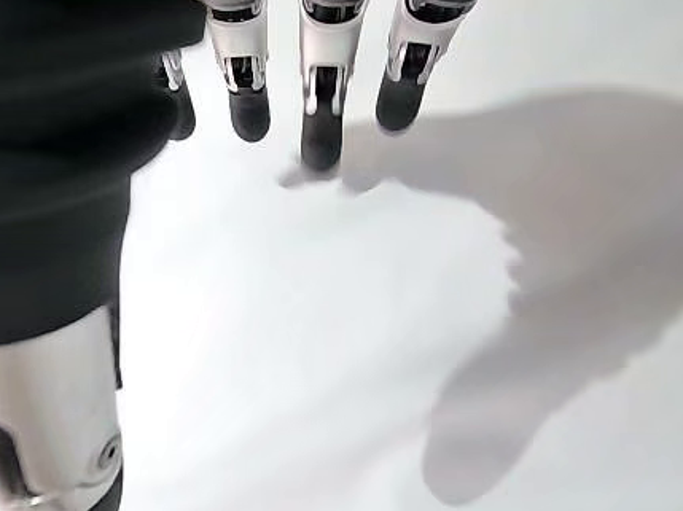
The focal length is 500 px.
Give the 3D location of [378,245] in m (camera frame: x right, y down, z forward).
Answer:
(0.015, -0.004, 0.226)

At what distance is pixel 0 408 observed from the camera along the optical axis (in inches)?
2.45

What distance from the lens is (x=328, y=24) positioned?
13.7 centimetres

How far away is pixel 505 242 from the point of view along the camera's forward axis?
0.231m

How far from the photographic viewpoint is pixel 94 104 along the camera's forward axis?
53 millimetres

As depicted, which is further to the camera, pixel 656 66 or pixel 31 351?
pixel 656 66

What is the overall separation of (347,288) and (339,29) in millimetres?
110

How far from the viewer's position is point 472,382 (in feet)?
0.691

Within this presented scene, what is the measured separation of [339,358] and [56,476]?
14.2 centimetres

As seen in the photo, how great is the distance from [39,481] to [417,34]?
0.127 metres

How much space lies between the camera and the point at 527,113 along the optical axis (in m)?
0.252

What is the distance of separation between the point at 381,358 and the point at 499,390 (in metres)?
0.046

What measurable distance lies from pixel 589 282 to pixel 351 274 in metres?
0.096

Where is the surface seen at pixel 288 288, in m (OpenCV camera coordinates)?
(-0.023, 0.015, 0.218)

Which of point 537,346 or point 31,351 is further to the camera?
point 537,346

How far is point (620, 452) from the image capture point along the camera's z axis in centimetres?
20.6

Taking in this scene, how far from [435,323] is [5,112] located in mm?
190

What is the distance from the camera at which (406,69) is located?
5.87 inches

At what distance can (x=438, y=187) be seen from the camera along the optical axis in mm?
237

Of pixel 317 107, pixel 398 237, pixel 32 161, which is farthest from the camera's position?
pixel 398 237

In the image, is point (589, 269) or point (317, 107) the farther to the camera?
point (589, 269)

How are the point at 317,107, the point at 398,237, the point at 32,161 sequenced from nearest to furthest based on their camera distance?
1. the point at 32,161
2. the point at 317,107
3. the point at 398,237

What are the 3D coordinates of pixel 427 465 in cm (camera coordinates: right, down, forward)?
(3.2, 8.0, 19.9)
